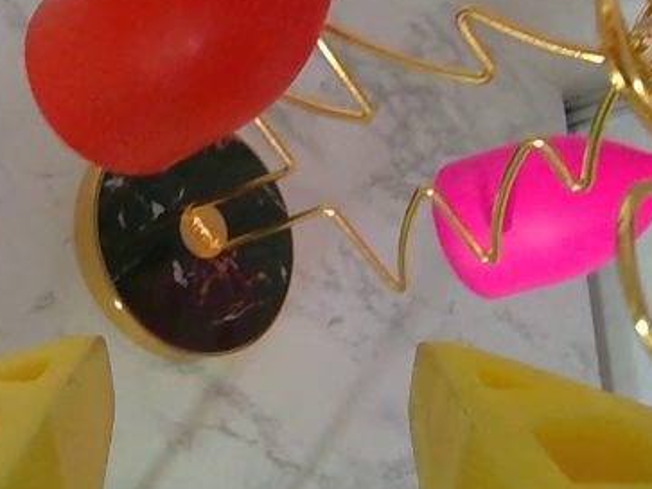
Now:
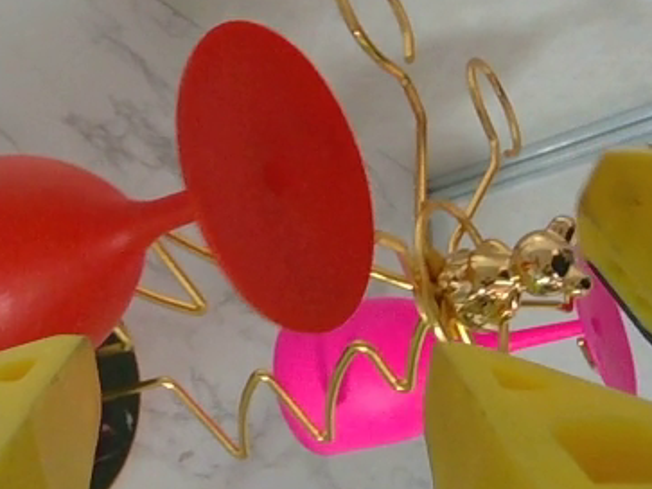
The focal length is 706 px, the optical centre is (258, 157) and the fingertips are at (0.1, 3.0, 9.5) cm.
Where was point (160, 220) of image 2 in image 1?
out of view
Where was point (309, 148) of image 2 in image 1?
out of view
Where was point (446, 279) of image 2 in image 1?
[638, 37]
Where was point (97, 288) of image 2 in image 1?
[289, 14]
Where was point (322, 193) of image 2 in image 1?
out of view
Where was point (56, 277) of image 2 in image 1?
[246, 7]
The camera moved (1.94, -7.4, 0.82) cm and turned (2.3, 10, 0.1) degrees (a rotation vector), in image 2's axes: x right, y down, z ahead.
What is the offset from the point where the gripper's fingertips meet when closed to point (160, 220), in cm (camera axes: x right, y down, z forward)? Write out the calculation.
Match in image 1: out of view, so can't triangulate
Depth ≈ 18.8 cm
Right of the camera = (x - centre x) * depth / focal length = (160 - 258) * 18.8 / 706 = -2.6 cm
Down from the camera = (y - centre y) * depth / focal length = (220 - 157) * 18.8 / 706 = 1.7 cm
Offset = (right, down, depth) - fingertips = (-2.6, 1.7, 18.8) - (0.1, 3.0, 9.5) = (-2.7, -1.3, 9.3) cm
Is that point where the fingertips would close? no
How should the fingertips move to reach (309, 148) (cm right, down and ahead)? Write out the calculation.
Match in image 1: out of view, so can't triangulate
Depth ≈ 18.1 cm
Right of the camera = (x - centre x) * depth / focal length = (309 - 258) * 18.1 / 706 = 1.3 cm
Down from the camera = (y - centre y) * depth / focal length = (148 - 157) * 18.1 / 706 = -0.2 cm
Offset = (right, down, depth) - fingertips = (1.3, -0.2, 18.1) - (0.1, 3.0, 9.5) = (1.2, -3.2, 8.6) cm
Is that point where the fingertips would close? no
